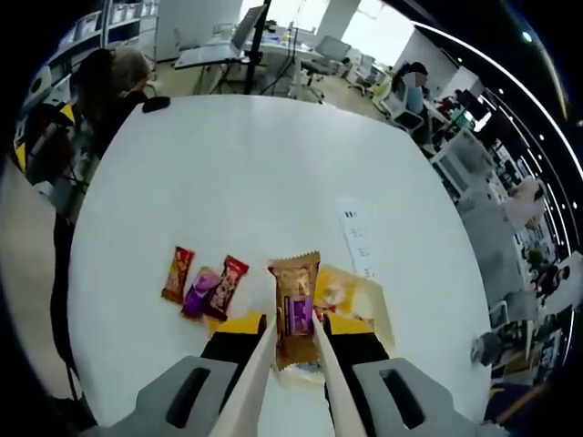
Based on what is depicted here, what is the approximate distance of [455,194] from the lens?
1.305m

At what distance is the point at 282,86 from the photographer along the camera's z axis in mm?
2013

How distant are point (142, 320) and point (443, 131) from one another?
4.249m

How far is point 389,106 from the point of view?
1762mm

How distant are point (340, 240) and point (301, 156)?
0.222 m

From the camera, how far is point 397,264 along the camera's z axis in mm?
367

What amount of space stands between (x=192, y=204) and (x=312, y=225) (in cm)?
22.0

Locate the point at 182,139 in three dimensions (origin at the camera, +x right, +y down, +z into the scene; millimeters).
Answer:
(-265, -201, 367)

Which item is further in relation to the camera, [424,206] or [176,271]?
[424,206]

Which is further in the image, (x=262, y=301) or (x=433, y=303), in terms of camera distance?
(x=433, y=303)

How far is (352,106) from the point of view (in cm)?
265.3

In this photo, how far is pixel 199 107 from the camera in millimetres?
444

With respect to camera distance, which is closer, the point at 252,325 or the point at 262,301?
the point at 252,325

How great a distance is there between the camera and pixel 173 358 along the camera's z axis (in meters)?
0.181

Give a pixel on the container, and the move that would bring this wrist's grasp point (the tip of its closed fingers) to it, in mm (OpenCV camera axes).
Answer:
[364, 305], offset (107, 81, 163)

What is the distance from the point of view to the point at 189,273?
0.816 ft

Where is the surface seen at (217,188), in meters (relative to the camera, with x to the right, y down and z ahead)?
(-0.144, -0.066, 0.332)

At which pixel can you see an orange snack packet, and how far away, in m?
(295, 305), 0.121 m

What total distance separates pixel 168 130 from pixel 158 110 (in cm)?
15.2
